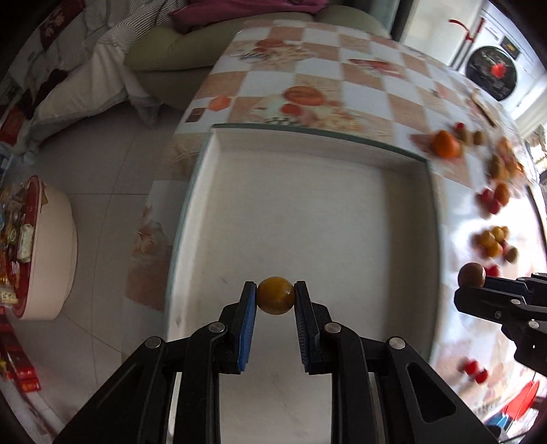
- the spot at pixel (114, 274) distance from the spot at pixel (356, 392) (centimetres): 104
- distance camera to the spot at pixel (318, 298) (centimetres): 16
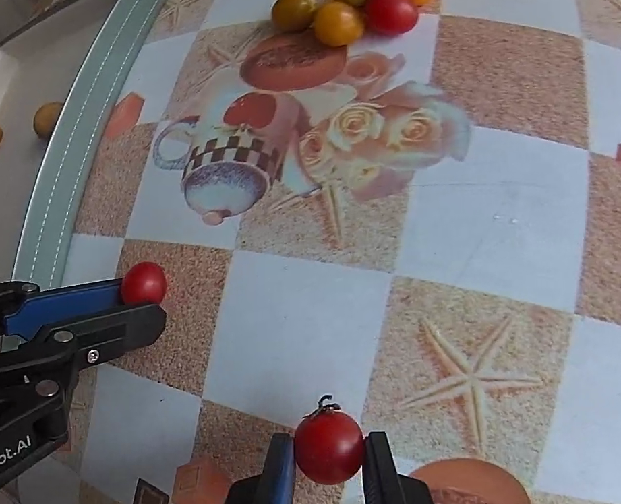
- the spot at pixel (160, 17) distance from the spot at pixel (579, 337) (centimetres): 29
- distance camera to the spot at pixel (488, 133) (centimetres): 14
